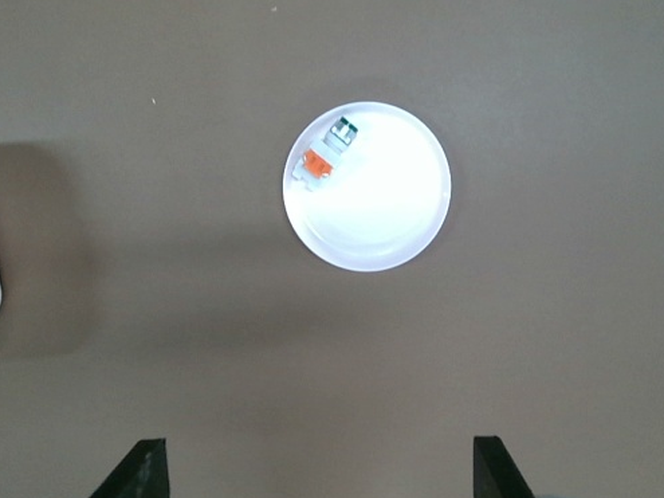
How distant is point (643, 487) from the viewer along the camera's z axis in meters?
0.617

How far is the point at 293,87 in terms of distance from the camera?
1.891ft

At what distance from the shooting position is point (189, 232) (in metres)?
0.611

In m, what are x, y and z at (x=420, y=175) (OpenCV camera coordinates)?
(0.099, -0.082, 0.577)

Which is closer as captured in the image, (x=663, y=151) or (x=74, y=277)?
(x=663, y=151)

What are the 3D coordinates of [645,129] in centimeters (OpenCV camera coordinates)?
(34.4, -13.1, 55.2)

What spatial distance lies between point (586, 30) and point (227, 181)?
42.5cm

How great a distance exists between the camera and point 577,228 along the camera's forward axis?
1.886ft

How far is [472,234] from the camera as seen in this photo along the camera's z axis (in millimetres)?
585

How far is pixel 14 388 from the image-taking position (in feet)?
2.169

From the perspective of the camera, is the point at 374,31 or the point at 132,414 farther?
the point at 132,414

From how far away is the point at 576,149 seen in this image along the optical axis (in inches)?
22.11

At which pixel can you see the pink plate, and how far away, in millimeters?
[385,223], 589 millimeters

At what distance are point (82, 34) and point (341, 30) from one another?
286 mm

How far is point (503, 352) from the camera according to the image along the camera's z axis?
60.4 cm

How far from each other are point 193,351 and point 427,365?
282 millimetres

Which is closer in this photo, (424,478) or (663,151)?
(663,151)

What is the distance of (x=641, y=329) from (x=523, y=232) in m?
0.184
